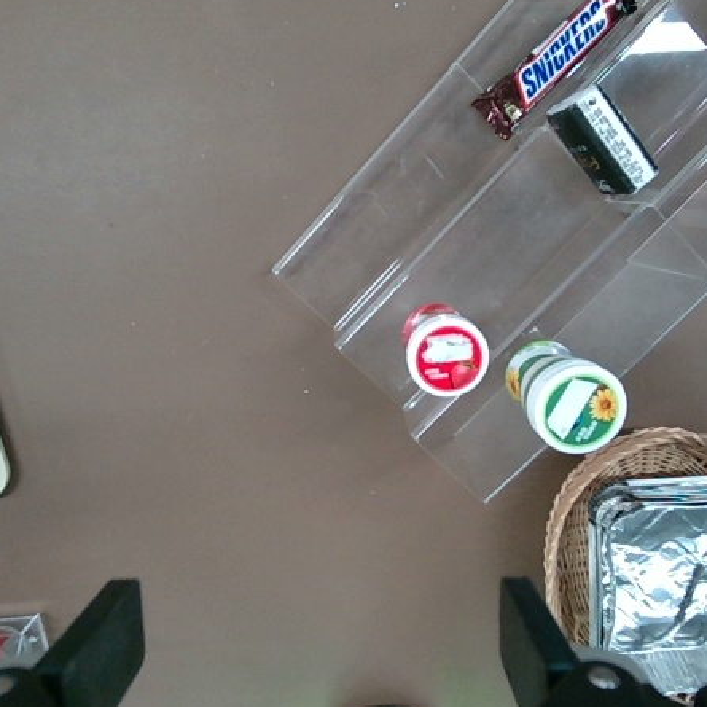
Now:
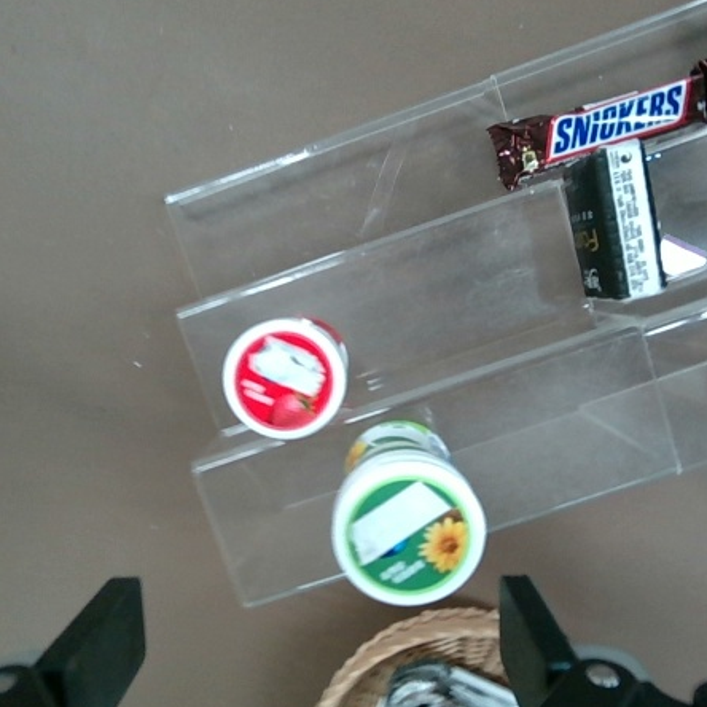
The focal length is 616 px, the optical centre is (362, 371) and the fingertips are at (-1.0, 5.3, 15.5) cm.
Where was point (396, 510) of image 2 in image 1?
[567, 401]
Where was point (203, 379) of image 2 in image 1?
[375, 380]
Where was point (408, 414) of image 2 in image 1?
[527, 337]
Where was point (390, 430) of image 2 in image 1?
[527, 354]
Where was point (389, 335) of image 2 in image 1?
[482, 288]
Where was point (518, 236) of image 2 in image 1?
[535, 177]
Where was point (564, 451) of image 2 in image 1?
[640, 309]
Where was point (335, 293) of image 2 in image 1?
[432, 280]
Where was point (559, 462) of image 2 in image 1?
[640, 317]
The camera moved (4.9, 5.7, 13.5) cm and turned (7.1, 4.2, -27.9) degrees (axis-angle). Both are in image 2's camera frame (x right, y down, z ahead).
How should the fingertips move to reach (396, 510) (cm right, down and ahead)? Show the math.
In image 1: (567, 401)
Lens distortion: small
Corrected for the turn = (567, 401) rotated by (-7.1, -4.2, 27.9) degrees = (468, 557)
Disparity in x = 468 - 396 = 72 px
Pixels from centre = 468 - 362 = 106 px
Depth = (focal length * move right - pixels from centre * move ahead) / disparity = (616 * 4.9 - 106 * 13.5) / 72 = (3018.4 - 1431) / 72 = 1587.4 / 72 = 22.0 cm
Right of the camera = (x - centre x) * depth / focal length = (396 - 362) * 22.0 / 616 = 1.2 cm
Down from the camera = (y - centre y) * depth / focal length = (510 - 371) * 22.0 / 616 = 5.0 cm
From the fingertips = (right, down, depth) - fingertips = (1.2, 5.0, 22.0) - (-1.0, 5.3, 15.5) = (2.2, -0.3, 6.5) cm
Between the fingers? no
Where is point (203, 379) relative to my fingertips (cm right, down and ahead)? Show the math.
In image 1: (375, 380)
Lens distortion: small
Corrected for the turn = (375, 380) rotated by (-7.1, -4.2, 27.9) degrees = (307, 448)
Disparity in x = 307 - 203 = 104 px
Pixels from centre = 307 - 362 = -55 px
Depth = (focal length * move right - pixels from centre * move ahead) / disparity = (616 * 4.9 - (-55) * 13.5) / 104 = (3018.4 - (-742.5)) / 104 = 3760.9 / 104 = 36.2 cm
Right of the camera = (x - centre x) * depth / focal length = (203 - 362) * 36.2 / 616 = -9.3 cm
Down from the camera = (y - centre y) * depth / focal length = (379 - 371) * 36.2 / 616 = 0.5 cm
From the fingertips = (right, down, depth) - fingertips = (-9.3, 0.5, 36.2) - (-1.0, 5.3, 15.5) = (-8.3, -4.8, 20.7) cm
Between the fingers? no
